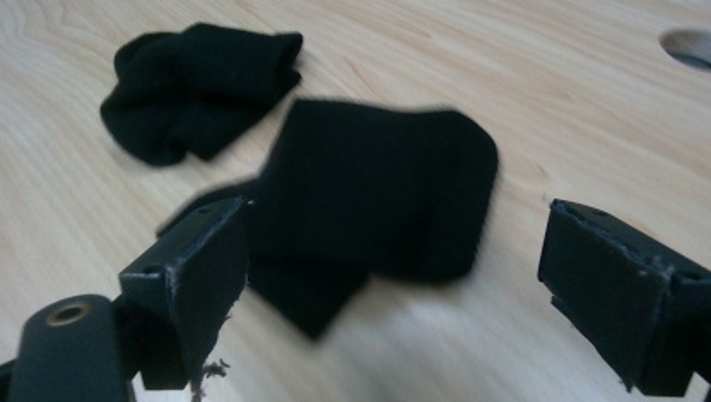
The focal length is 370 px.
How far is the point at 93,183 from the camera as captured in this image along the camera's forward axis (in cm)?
18.4

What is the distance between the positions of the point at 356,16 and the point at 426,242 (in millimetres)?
200

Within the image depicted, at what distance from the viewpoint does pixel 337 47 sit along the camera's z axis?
0.805 feet

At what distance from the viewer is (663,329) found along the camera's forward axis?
2.48 inches

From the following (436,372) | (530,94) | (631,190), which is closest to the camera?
(436,372)

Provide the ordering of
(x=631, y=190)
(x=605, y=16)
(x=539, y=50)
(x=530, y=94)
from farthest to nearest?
(x=605, y=16), (x=539, y=50), (x=530, y=94), (x=631, y=190)

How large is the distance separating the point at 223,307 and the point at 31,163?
18.2 cm

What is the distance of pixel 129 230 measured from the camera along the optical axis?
0.168 meters

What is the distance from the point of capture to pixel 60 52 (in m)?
0.251

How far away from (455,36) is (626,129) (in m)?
0.118

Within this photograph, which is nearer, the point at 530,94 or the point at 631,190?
the point at 631,190

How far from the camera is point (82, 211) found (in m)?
0.174

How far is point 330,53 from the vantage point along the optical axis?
0.791 feet

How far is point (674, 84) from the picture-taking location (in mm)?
216

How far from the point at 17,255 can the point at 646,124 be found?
312mm

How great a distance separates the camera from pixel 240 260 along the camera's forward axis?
92 mm

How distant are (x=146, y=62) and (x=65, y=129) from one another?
0.066 m

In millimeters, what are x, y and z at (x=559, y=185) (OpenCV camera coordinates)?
(97, -7, 175)

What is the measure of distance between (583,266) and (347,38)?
0.719ft

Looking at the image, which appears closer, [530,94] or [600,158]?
[600,158]

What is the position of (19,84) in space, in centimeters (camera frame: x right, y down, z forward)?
(-21.0, -7.3, 23.1)

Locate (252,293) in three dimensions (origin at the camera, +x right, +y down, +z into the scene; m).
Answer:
(-0.041, 0.037, 0.148)

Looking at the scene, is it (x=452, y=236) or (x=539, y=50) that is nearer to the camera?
(x=452, y=236)
